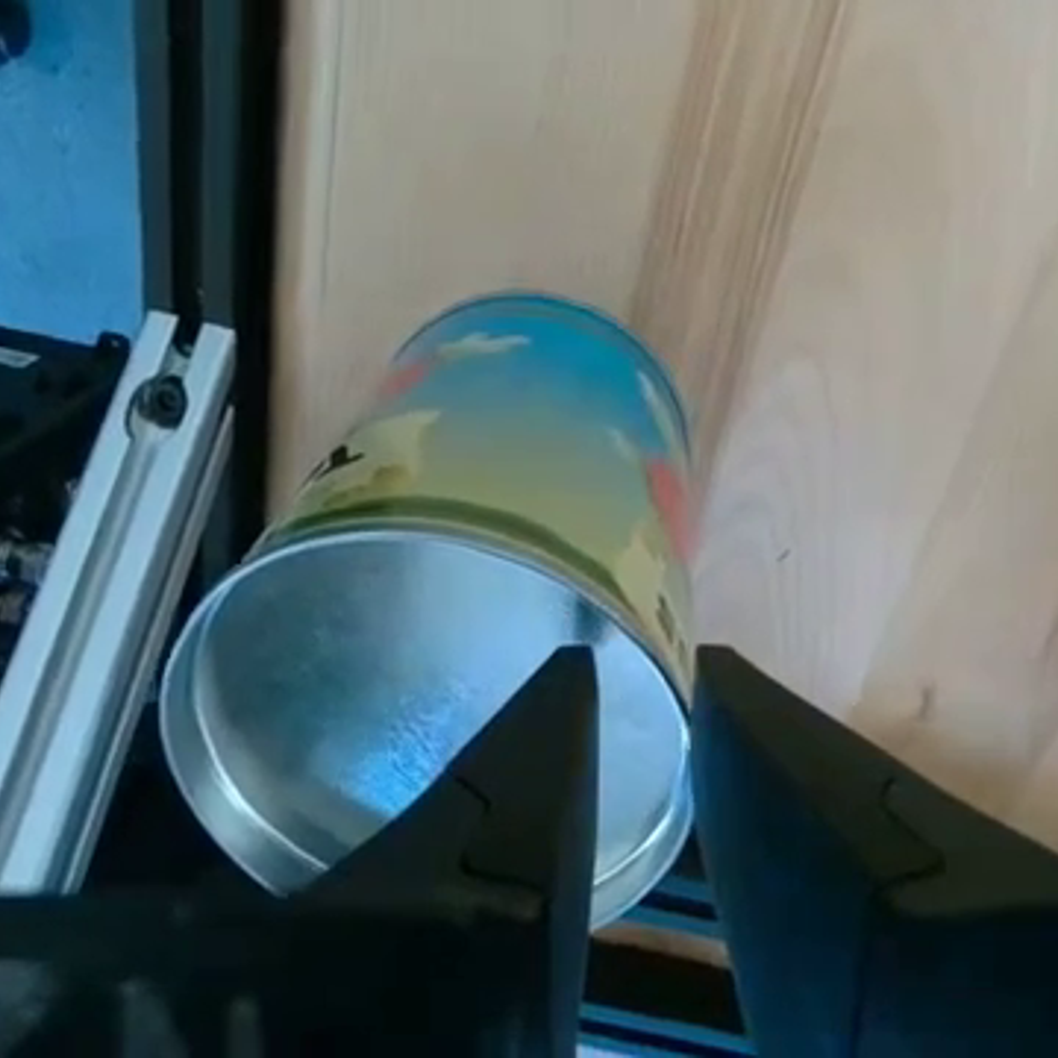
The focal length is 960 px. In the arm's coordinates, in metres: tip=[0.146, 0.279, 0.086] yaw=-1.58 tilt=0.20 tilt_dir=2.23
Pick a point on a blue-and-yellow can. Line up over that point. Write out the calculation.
Blue-and-yellow can: at (483, 504)
Where the gripper would land: (667, 671)
Offset right in the picture ≈ -0.022 m
Offset up in the picture ≈ 0.018 m
Picture right, in the arm's axes = (cos(yaw), sin(yaw)) = (cos(-1.58), sin(-1.58)) = (-0.009, -1.000)
Picture up, in the arm's axes = (-sin(yaw), cos(yaw)) = (1.000, -0.009)
Move = offset right × picture right + offset up × picture up = -0.022 × (-0.009, -1.000) + 0.018 × (1.000, -0.009) = (0.018, 0.022) m
New position = tip + move = (0.146, 0.279) + (0.018, 0.022) = (0.164, 0.301) m
Distance to move = √(0.018² + 0.022²) = 0.028 m
Lined up to begin with (within 0.02 m)? 0.028 ≥ 0.02, so no
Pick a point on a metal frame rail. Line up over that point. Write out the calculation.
Metal frame rail: at (72, 677)
Where the gripper would land: (667, 671)
Offset right in the picture ≈ -0.114 m
Offset up in the picture ≈ -0.043 m
Picture right, in the arm's axes = (cos(yaw), sin(yaw)) = (cos(-1.58), sin(-1.58)) = (-0.009, -1.000)
Picture up, in the arm's axes = (-sin(yaw), cos(yaw)) = (1.000, -0.009)
Move = offset right × picture right + offset up × picture up = -0.114 × (-0.009, -1.000) + (-0.043) × (1.000, -0.009) = (-0.042, 0.114) m
New position = tip + move = (0.146, 0.279) + (-0.042, 0.114) = (0.104, 0.393) m
Distance to move = √((-0.042)² + 0.114²) = 0.121 m
Lined up to begin with (within 0.02 m)? 0.121 ≥ 0.02, so no
